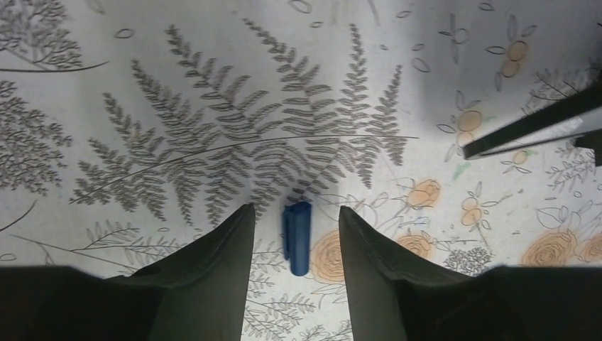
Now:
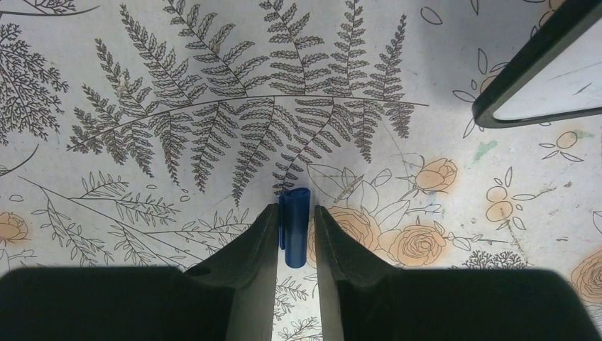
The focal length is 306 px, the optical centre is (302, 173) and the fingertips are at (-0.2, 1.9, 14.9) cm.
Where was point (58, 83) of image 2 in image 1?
[60, 138]
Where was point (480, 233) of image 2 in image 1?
[457, 236]
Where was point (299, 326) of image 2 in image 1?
[307, 335]
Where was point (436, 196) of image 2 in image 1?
[424, 210]
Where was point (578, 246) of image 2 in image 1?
[527, 236]
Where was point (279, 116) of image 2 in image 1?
[290, 155]
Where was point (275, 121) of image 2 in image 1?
[287, 160]
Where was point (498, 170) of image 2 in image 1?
[471, 185]
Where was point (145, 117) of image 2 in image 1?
[157, 165]
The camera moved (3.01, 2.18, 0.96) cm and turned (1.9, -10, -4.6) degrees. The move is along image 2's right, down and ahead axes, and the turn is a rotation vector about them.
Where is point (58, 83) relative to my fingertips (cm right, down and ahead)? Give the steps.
Same point in image 1: (60, 138)
Lens distortion: small
With the camera's turn undone = (60, 138) rotated by (-1.9, 10, 4.6) degrees = (140, 136)
Parallax in x = 140 - 58 = 82 px
Pixels from centre = 140 - 302 = -162 px
Depth = (focal length * move right - pixels from centre * move ahead) / parallax = (306 * 3.01 - (-162) * 0.96) / 82 = (921.06 - (-155.52)) / 82 = 1076.58 / 82 = 13.1 cm
Right of the camera: about -10.6 cm
Down from the camera: about -3.9 cm
Offset = (right, down, depth) - fingertips = (-10.6, -3.9, 13.1) - (-0.2, 1.9, 14.9) = (-10.4, -5.8, -1.8) cm
Would the fingertips close on that exact spot? no
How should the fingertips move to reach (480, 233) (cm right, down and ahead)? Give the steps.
Same point in image 1: (457, 236)
Lens distortion: small
With the camera's turn undone = (457, 236) rotated by (-1.9, 10, 4.6) degrees = (526, 271)
Parallax in x = 526 - 480 = 46 px
Pixels from centre = 526 - 302 = 224 px
Depth = (focal length * move right - pixels from centre * move ahead) / parallax = (306 * 3.01 - 224 * 0.96) / 46 = (921.06 - 215.04) / 46 = 706.02 / 46 = 15.3 cm
Right of the camera = (x - centre x) * depth / focal length = (480 - 302) * 15.3 / 306 = 8.9 cm
Down from the camera = (y - centre y) * depth / focal length = (233 - 173) * 15.3 / 306 = 3.0 cm
Offset = (right, down, depth) - fingertips = (8.9, 3.0, 15.3) - (-0.2, 1.9, 14.9) = (9.1, 1.1, 0.4) cm
Would the fingertips close on that exact spot? no
